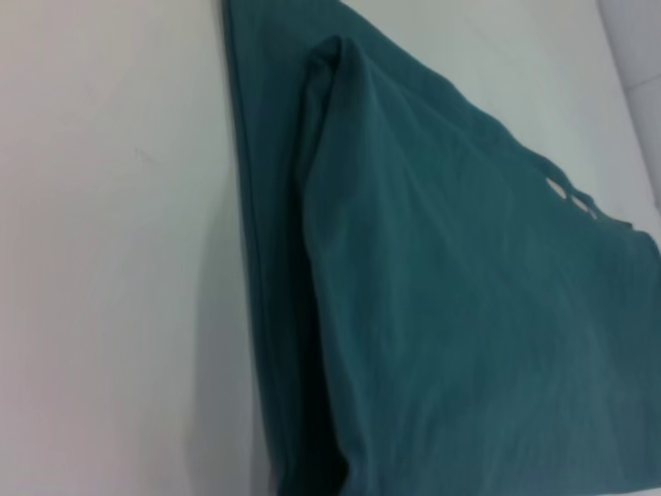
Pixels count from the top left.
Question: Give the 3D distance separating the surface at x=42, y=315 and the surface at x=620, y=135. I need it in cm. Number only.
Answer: 80.6

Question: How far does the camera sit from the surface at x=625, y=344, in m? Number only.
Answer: 0.489

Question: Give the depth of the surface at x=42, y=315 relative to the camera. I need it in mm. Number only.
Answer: 159

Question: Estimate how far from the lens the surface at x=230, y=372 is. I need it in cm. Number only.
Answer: 19.8

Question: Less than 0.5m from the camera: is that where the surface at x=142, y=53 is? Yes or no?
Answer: yes

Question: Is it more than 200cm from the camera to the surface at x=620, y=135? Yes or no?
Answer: no

